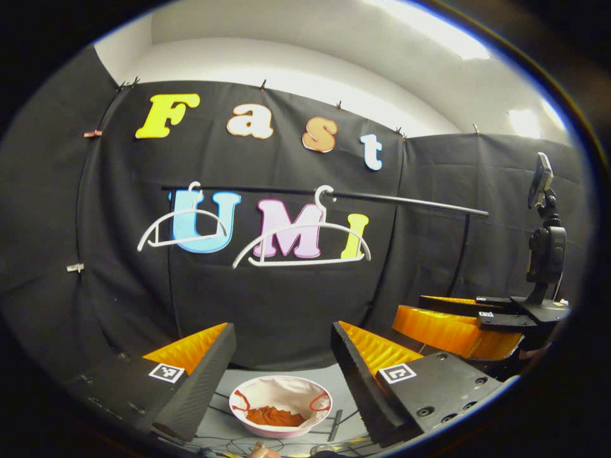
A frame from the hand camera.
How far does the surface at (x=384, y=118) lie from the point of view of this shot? 93.9 centimetres.
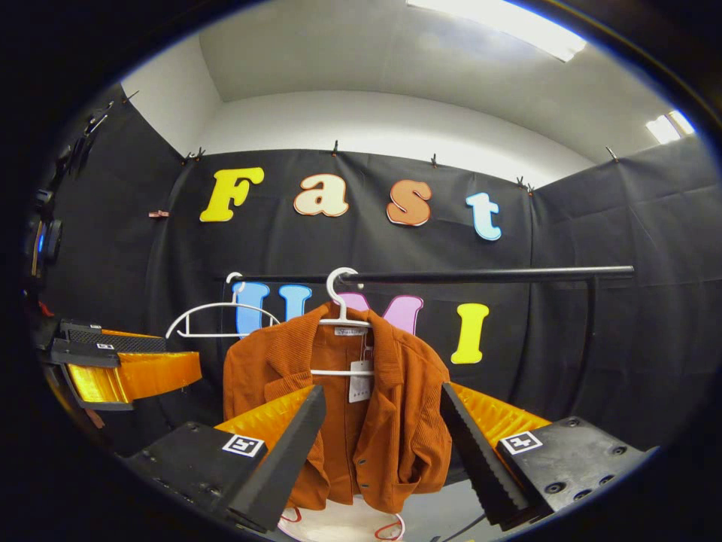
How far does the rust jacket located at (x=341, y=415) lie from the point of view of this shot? 36.5 centimetres.
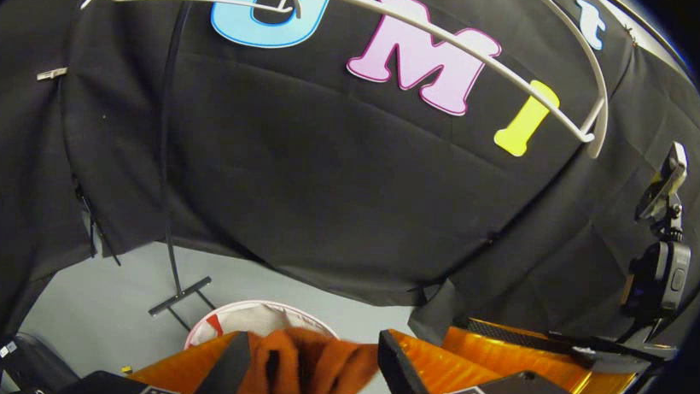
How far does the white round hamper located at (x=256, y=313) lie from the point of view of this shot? 55.2 centimetres.
